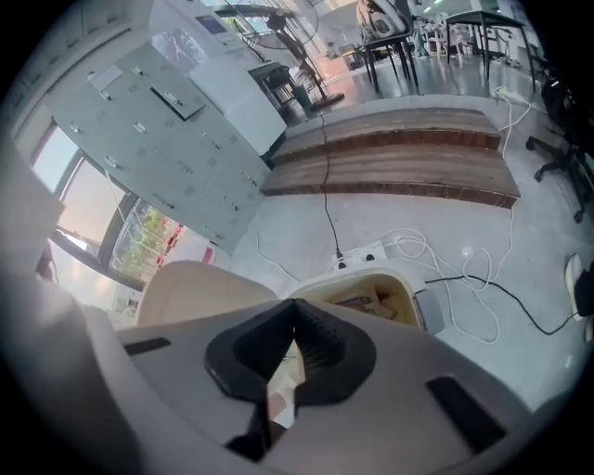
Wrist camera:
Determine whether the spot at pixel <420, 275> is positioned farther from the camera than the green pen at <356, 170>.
I can't tell, because I don't see any green pen.

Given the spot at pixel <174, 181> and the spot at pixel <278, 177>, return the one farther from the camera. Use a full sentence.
Between the spot at pixel <174, 181> and the spot at pixel <278, 177>, the more distant from the lens is the spot at pixel <278, 177>.

